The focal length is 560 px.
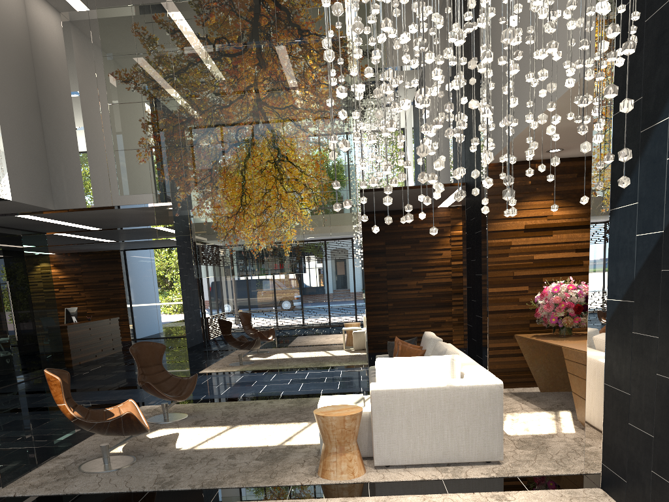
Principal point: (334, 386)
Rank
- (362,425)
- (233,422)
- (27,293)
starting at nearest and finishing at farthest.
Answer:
(362,425)
(233,422)
(27,293)

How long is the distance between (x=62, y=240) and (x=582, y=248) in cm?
1147

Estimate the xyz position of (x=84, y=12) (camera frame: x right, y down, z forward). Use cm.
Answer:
(-353, -528, 795)

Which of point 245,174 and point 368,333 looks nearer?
point 245,174

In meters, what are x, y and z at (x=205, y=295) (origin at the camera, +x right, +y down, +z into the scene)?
(-1.98, -1.40, 8.64)

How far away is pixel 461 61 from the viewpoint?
99.8 inches

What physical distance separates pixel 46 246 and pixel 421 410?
33.1 ft

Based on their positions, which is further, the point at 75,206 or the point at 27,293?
the point at 27,293

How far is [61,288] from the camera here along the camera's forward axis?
17.6m

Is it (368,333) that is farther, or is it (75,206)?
(368,333)

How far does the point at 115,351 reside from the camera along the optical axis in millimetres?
14436

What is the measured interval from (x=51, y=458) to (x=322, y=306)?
4489 millimetres

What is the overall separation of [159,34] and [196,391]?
4.73 meters

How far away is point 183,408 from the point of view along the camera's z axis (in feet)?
23.8

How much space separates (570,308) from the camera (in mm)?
6095

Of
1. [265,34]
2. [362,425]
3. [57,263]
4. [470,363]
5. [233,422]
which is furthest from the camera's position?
[57,263]

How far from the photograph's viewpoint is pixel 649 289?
3.13m

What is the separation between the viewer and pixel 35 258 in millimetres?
11063

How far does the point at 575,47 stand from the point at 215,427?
4.71m

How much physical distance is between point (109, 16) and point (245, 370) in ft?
16.3

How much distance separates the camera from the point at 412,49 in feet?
25.8

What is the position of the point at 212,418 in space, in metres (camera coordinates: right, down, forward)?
(-1.43, 0.38, 6.62)

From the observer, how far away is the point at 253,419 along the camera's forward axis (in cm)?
644
